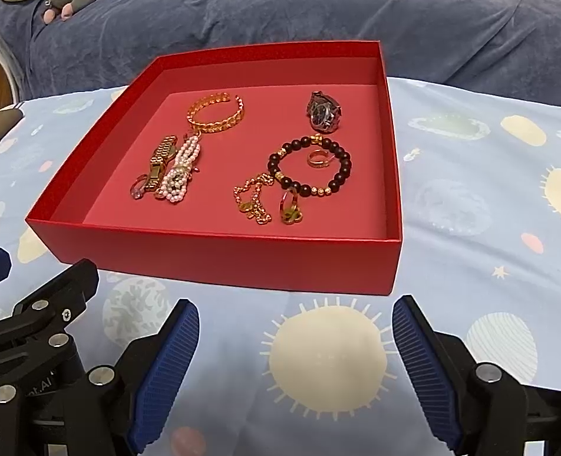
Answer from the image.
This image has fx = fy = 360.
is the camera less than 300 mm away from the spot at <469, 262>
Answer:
Yes.
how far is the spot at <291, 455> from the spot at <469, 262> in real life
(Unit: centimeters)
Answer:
The distance is about 14.8 cm.
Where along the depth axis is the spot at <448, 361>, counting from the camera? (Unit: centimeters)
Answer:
It's about 8.1 cm away.
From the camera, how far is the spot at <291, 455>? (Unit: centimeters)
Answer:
14.7 cm from the camera.
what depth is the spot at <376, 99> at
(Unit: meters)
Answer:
It's roughly 0.317 m from the lens.
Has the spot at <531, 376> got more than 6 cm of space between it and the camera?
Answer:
Yes.
